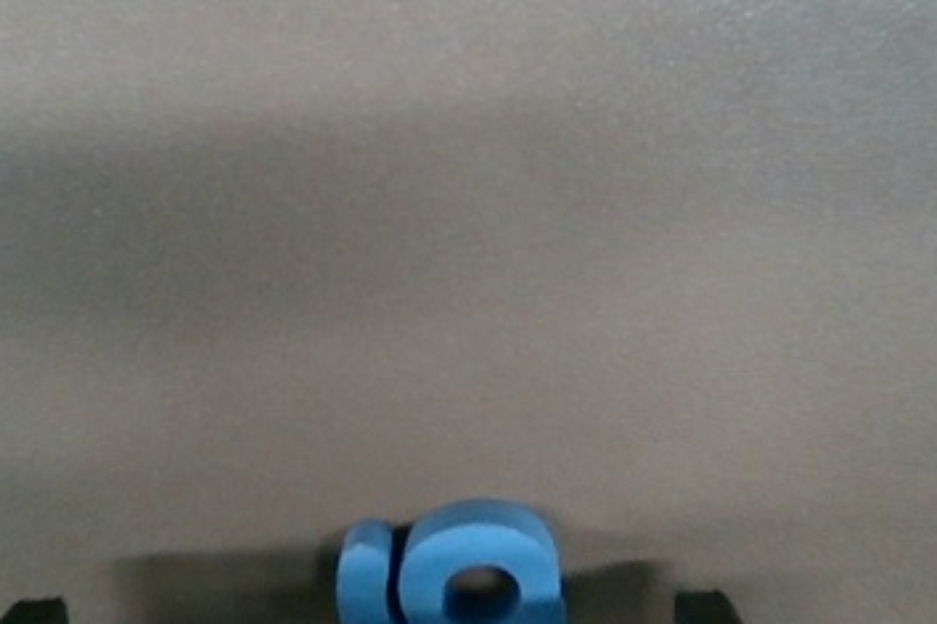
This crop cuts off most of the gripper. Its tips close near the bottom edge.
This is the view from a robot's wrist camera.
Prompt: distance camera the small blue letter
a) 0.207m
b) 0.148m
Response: b

